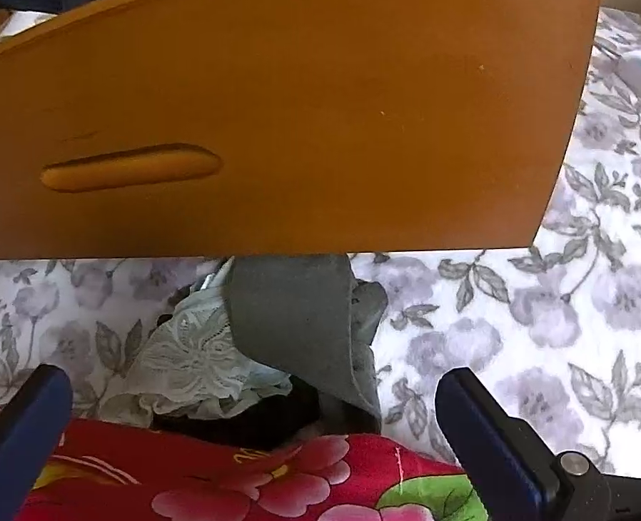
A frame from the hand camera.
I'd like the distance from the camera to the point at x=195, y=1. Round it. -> 11 cm
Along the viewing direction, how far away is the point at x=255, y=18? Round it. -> 12 cm
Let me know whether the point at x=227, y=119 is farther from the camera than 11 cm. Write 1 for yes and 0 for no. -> 1
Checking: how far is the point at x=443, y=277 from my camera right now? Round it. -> 34 cm
